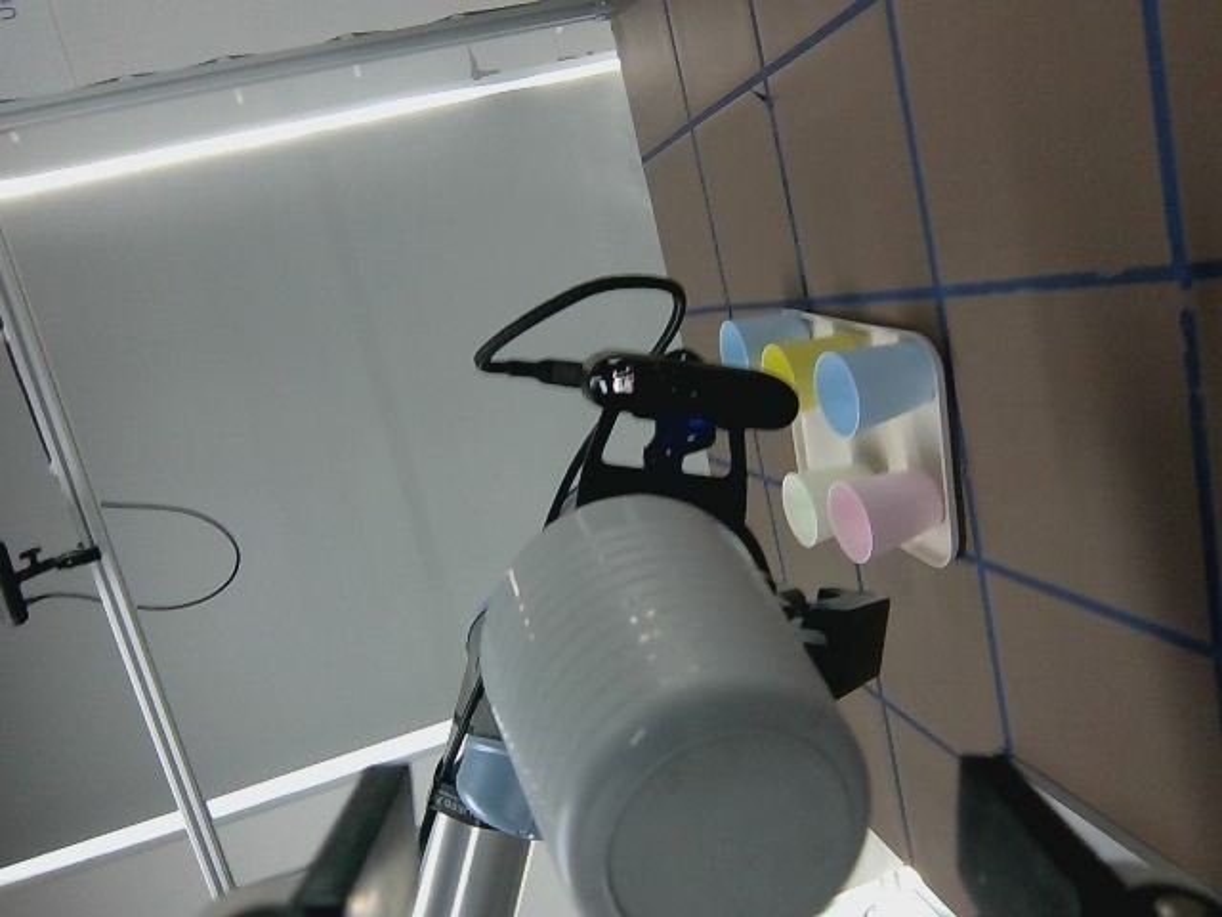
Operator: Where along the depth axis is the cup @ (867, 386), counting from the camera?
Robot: About 74 cm.
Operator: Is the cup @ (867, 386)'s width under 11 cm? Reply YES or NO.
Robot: YES.
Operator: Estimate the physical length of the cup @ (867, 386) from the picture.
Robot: About 10 cm.
